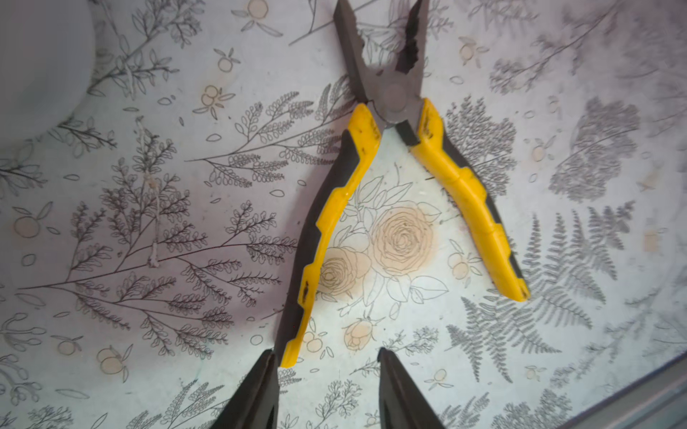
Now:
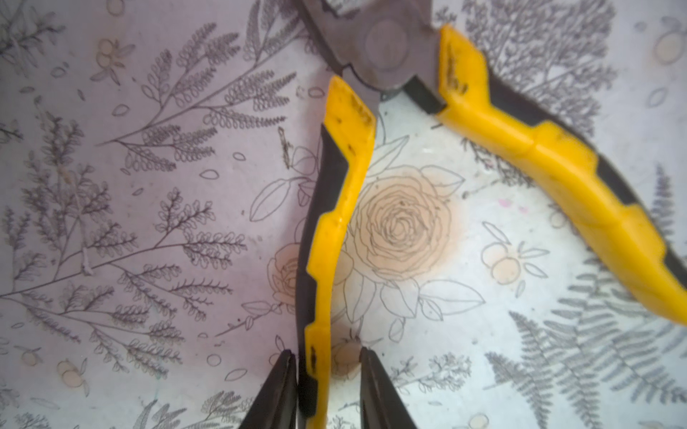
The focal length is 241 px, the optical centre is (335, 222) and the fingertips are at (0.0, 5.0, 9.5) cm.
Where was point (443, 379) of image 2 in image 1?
[421, 345]
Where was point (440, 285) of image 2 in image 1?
[423, 279]
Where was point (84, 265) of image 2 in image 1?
[151, 258]
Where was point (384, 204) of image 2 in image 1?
[394, 224]
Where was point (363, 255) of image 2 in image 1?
[378, 258]
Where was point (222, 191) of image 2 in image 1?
[285, 206]
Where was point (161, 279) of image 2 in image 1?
[222, 271]
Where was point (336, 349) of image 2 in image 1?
[352, 327]
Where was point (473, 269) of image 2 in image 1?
[443, 269]
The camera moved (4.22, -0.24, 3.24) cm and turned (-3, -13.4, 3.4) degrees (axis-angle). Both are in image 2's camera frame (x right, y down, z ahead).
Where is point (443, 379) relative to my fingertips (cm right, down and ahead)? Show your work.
In image 1: (421, 345)
Lens distortion: small
Corrected for the turn = (421, 345) rotated by (3, 13.4, -3.4) degrees = (496, 336)
Disparity in x = 496 - 443 = 53 px
Pixels from centre = 496 - 335 = 161 px
Depth = (focal length * move right - pixels from centre * move ahead) / disparity = (241 * 4.22 - 161 * 3.24) / 53 = (1017.02 - 521.64) / 53 = 495.38 / 53 = 9.3 cm
Right of the camera ~ 4.3 cm
Down from the camera ~ 5.6 cm
From the fingertips = (right, down, depth) - fingertips = (4.3, 5.6, 9.3) - (0.0, 5.0, 9.5) = (4.3, 0.6, -0.2) cm
Between the fingers? maybe
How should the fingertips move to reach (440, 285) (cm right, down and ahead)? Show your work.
In image 1: (423, 279)
Lens distortion: small
Corrected for the turn = (423, 279) rotated by (3, 13.4, -3.4) degrees = (496, 264)
Disparity in x = 496 - 440 = 56 px
Pixels from centre = 496 - 335 = 161 px
Depth = (focal length * move right - pixels from centre * move ahead) / disparity = (241 * 4.22 - 161 * 3.24) / 56 = (1017.02 - 521.64) / 56 = 495.38 / 56 = 8.8 cm
Right of the camera = (x - centre x) * depth / focal length = (440 - 335) * 8.8 / 241 = 3.8 cm
Down from the camera = (y - centre y) * depth / focal length = (285 - 222) * 8.8 / 241 = 2.3 cm
From the fingertips = (right, down, depth) - fingertips = (3.8, 2.3, 8.8) - (0.0, 5.0, 9.5) = (3.8, -2.7, -0.7) cm
Between the fingers? no
